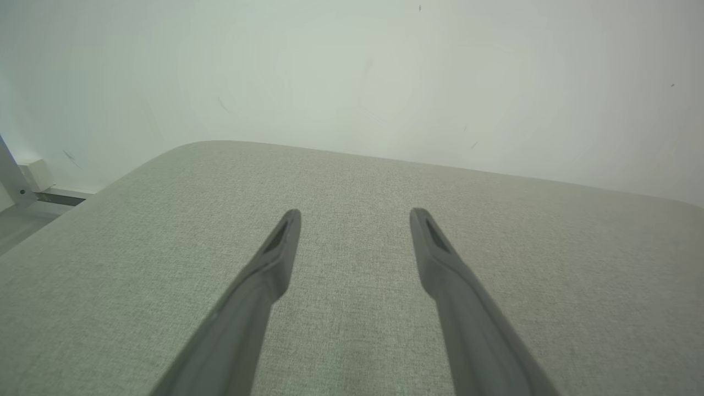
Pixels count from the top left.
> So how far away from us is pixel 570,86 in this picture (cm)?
Pixel 570,86 sits about 53 centimetres away.
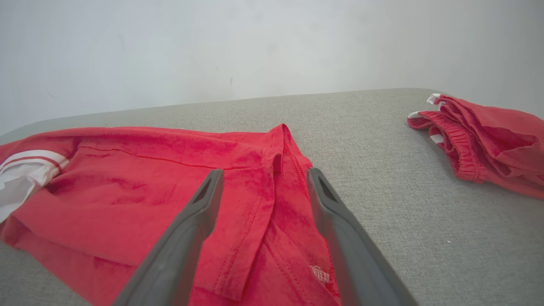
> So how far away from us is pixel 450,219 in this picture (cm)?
Pixel 450,219 sits about 17 centimetres away.
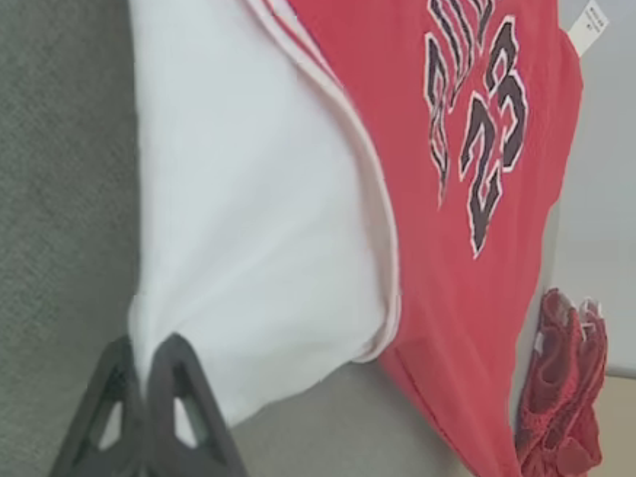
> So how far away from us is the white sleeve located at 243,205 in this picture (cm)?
The white sleeve located at 243,205 sits about 16 centimetres away.
